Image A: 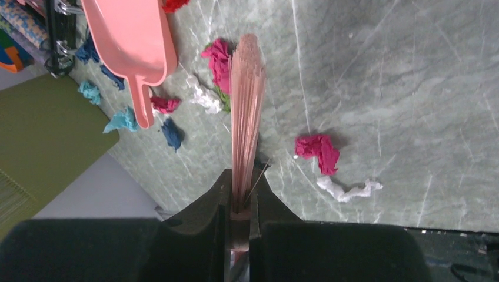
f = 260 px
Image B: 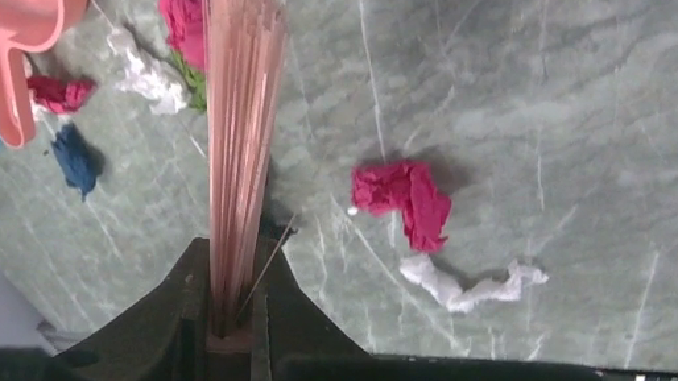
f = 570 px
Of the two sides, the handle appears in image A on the left.
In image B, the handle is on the left.
